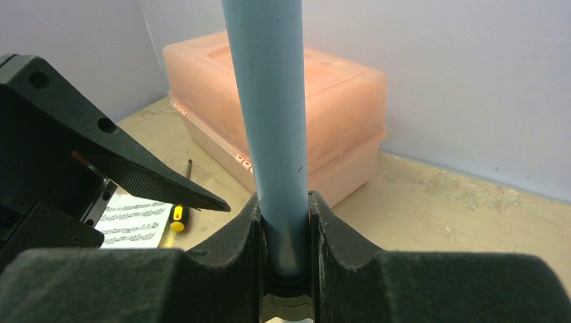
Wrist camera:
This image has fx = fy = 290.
Q: Of the spot at <429, 202> and the spot at <335, 134>, which sits deeper in the scene? Format: JSON
A: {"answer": "spot at <429, 202>"}
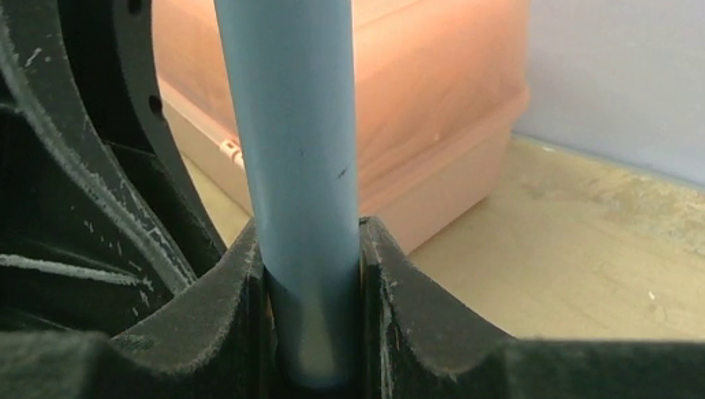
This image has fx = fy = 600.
Q: Of the spot at <130, 257> and the spot at <380, 116>, which sits deeper in the scene? Format: JSON
A: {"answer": "spot at <380, 116>"}
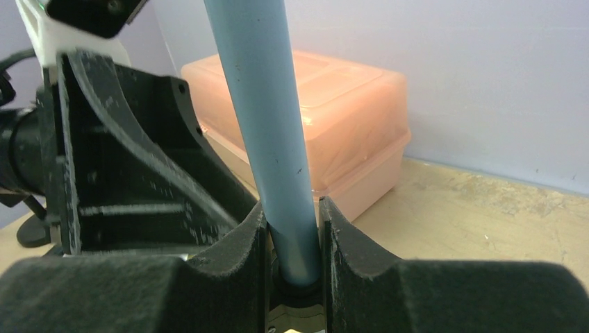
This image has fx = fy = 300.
Q: Of the spot at <529, 204> and the spot at <164, 228>, which sits deeper in the scene? Format: JSON
A: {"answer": "spot at <529, 204>"}
